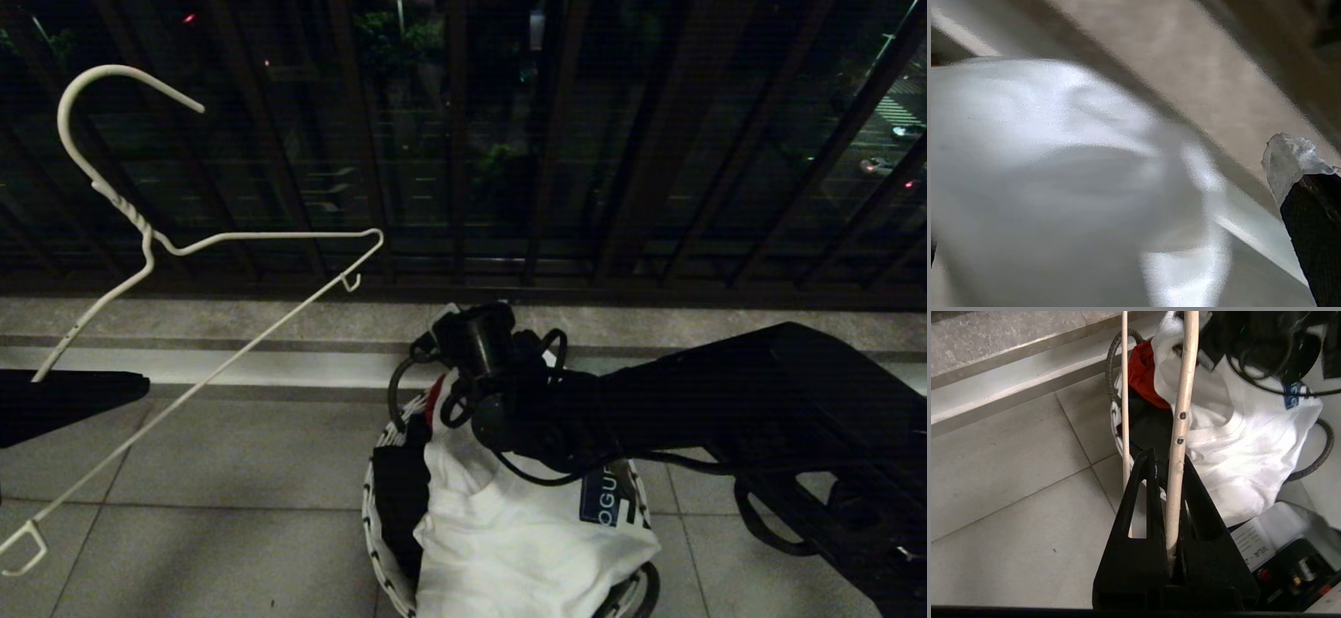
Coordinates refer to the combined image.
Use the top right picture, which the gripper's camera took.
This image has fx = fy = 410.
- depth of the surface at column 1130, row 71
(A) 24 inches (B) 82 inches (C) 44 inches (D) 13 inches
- (D)
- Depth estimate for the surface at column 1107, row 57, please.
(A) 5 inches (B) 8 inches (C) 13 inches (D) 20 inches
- (C)
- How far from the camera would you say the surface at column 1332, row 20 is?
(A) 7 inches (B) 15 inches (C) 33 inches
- (B)
